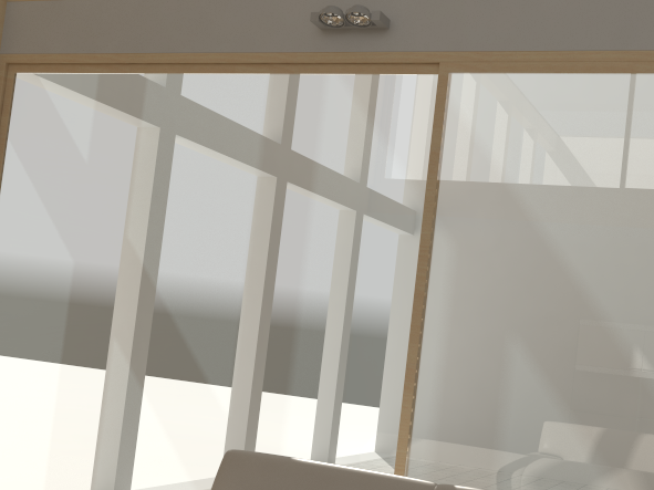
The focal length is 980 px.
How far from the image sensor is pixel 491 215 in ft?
14.3

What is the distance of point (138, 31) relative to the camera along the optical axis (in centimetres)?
532

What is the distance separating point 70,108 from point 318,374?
2083 millimetres

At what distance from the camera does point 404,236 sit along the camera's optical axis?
4552mm

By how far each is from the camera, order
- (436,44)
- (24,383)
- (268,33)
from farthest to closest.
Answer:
(24,383), (268,33), (436,44)

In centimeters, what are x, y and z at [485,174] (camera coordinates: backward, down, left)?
(-440, -32, -71)

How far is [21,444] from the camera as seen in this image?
5.32 m

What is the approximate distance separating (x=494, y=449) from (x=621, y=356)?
69 cm

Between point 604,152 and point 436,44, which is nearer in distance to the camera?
point 604,152

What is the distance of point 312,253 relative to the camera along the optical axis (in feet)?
15.6

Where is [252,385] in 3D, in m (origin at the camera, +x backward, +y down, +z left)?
(-4.78, 0.68, 0.36)

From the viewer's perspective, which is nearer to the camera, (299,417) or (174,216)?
(299,417)

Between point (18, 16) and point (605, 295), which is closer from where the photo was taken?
point (605, 295)

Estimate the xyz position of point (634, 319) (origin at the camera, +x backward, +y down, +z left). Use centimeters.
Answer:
(-403, 31, -129)

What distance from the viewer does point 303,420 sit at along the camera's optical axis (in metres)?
4.64

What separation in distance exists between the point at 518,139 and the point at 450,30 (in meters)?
0.63

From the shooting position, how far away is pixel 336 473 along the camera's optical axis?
12.0ft

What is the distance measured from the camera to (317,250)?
473cm

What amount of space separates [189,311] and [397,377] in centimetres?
117

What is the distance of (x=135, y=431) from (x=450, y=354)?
173cm

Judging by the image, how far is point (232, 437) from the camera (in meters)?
4.79

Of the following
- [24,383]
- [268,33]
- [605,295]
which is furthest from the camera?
[24,383]

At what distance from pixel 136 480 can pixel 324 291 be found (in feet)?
4.56
